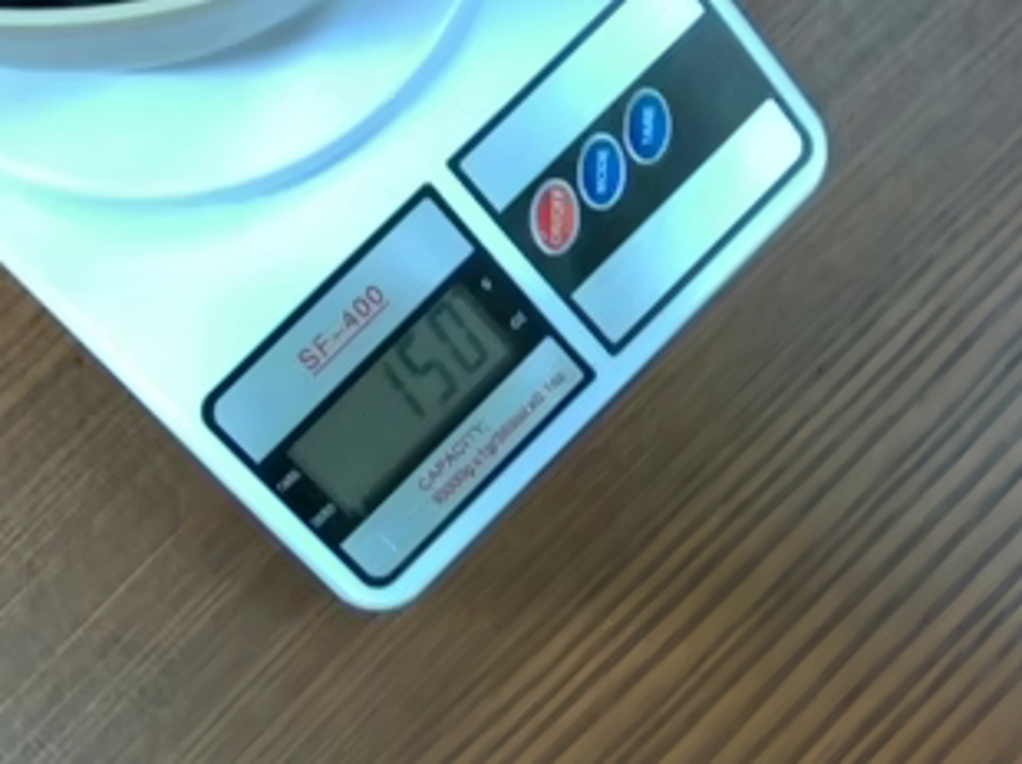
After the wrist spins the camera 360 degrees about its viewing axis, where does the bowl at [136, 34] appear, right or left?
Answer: left
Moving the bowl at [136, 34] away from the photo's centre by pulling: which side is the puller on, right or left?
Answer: left
